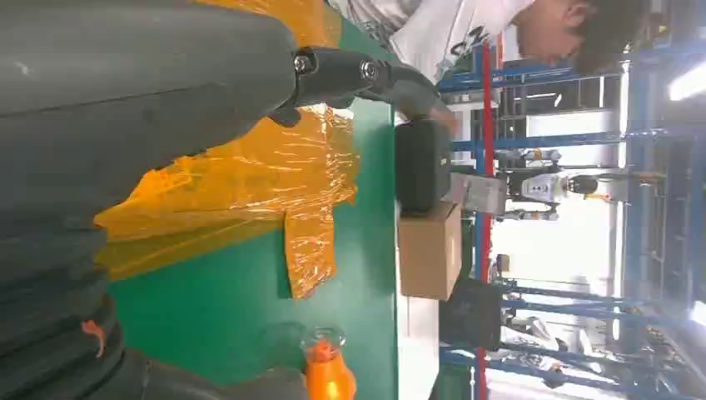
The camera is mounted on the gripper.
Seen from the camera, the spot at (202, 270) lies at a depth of 0.334 m.
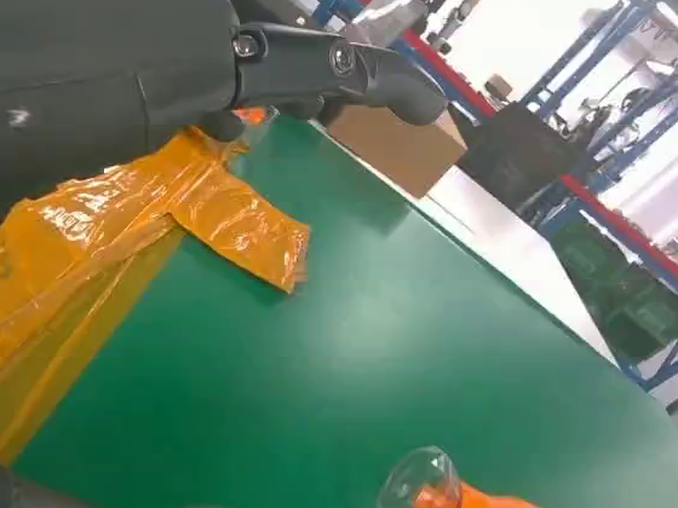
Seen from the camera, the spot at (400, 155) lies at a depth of 0.846 m.
